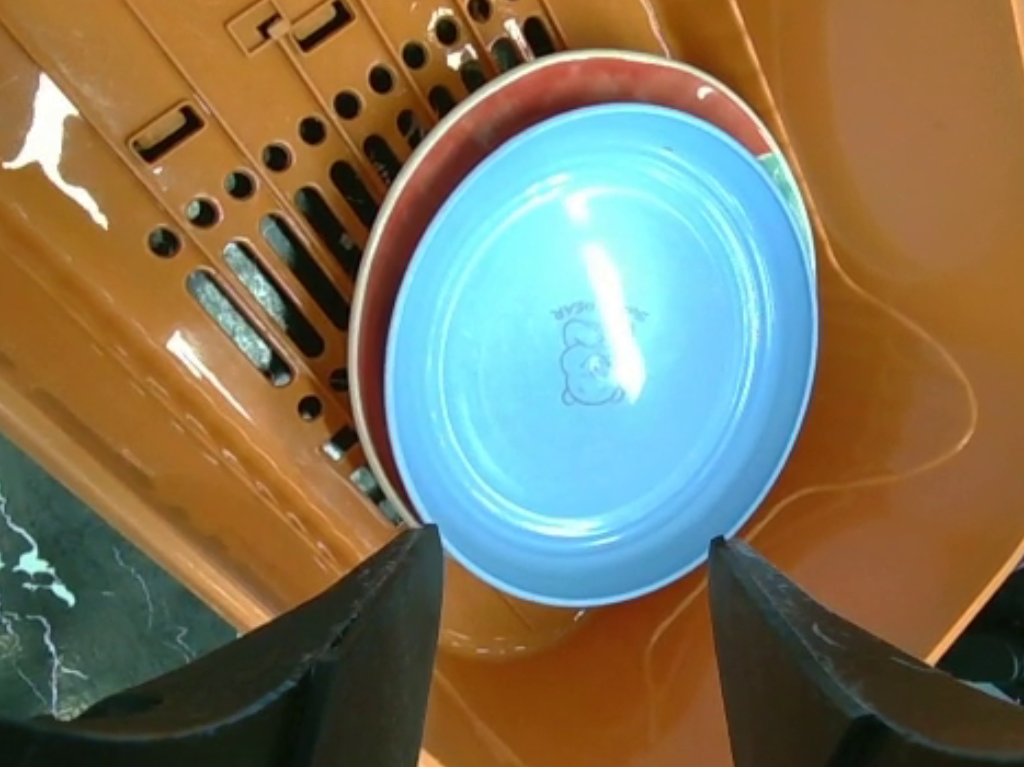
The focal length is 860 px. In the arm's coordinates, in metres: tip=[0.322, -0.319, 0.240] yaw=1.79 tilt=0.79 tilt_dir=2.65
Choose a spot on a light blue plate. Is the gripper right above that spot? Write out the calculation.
Light blue plate: at (604, 336)
Spot straight below the gripper: (275, 354)
Error right in the image: about 0.126 m
Error up in the image: about 0.001 m
Image right, in the arm's axes = (cos(yaw), sin(yaw)) = (cos(1.79), sin(1.79)) = (-0.217, 0.976)
Image up, in the arm's axes = (-sin(yaw), cos(yaw)) = (-0.976, -0.217)
Move = error right * image right + error up * image up = 0.126 * (-0.217, 0.976) + 0.001 * (-0.976, -0.217) = (-0.028, 0.123) m
New position = tip + move = (0.322, -0.319) + (-0.028, 0.123) = (0.294, -0.196) m
Length of the move = sqrt((-0.028)^2 + 0.123^2) = 0.126 m
Lined up (within 0.02 m)? 0.126 >= 0.02, so no
